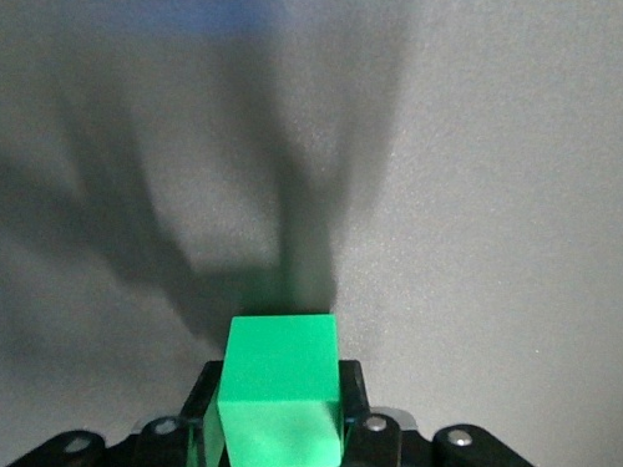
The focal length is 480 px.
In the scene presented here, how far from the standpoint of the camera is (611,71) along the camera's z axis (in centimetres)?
13.2

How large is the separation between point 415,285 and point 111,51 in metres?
0.12

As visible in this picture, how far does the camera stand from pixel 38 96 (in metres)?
0.12

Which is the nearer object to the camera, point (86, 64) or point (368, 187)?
point (86, 64)

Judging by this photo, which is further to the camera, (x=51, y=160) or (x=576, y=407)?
(x=576, y=407)

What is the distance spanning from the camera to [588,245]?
0.549 ft

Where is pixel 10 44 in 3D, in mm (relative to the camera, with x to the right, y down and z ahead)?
(-72, -45, 114)

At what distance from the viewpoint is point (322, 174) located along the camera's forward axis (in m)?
0.14

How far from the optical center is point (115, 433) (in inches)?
7.86

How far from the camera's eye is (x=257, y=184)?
0.14 metres

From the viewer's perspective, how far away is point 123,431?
0.654 feet

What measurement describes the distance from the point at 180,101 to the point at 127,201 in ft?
0.12

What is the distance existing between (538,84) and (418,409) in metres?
0.14

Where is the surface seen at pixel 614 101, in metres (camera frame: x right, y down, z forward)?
(0.087, -0.038, 0.137)

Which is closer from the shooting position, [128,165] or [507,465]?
[507,465]

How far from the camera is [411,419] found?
144 millimetres

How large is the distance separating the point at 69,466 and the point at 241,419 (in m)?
0.04

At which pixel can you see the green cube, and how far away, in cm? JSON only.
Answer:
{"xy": [279, 409], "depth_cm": 13.2}
